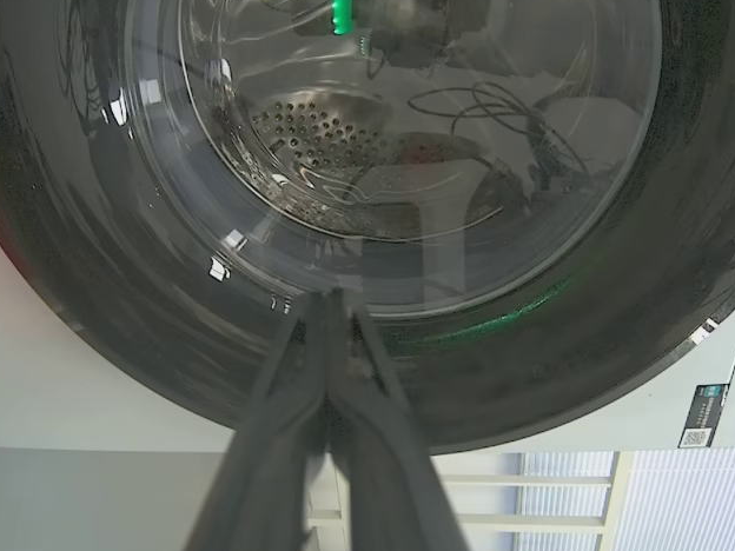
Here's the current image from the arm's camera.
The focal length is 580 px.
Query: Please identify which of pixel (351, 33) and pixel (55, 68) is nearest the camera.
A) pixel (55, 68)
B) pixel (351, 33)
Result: A
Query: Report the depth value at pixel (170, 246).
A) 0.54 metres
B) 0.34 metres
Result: B
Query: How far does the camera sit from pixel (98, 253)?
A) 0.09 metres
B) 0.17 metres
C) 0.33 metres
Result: C
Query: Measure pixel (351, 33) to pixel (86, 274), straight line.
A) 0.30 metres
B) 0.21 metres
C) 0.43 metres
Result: B
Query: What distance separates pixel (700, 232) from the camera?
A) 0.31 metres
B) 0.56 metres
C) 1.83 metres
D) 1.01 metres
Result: A
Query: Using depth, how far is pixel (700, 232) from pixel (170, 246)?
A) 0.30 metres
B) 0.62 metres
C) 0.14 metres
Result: A
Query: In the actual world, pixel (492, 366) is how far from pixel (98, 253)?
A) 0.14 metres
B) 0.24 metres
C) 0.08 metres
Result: B
